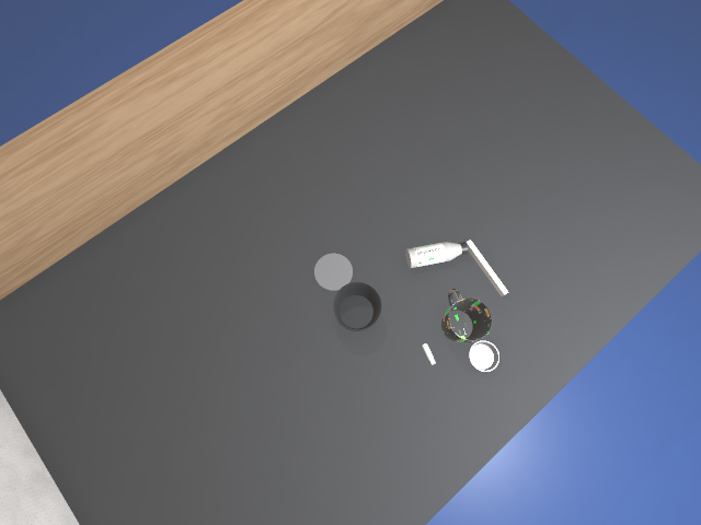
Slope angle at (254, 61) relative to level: 90 deg
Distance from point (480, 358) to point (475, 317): 0.092m
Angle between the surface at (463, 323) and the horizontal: 1 deg
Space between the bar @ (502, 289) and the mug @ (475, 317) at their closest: 0.089m
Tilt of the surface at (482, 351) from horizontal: 1 deg
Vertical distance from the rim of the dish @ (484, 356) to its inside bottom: 0.019m
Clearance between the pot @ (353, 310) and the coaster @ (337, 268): 0.022m
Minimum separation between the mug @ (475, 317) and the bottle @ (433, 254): 0.078m
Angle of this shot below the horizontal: 74 deg
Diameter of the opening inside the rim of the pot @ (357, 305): 0.103m
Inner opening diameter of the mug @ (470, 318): 0.088m
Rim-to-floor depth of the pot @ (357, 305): 0.078m
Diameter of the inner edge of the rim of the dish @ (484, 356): 0.062m
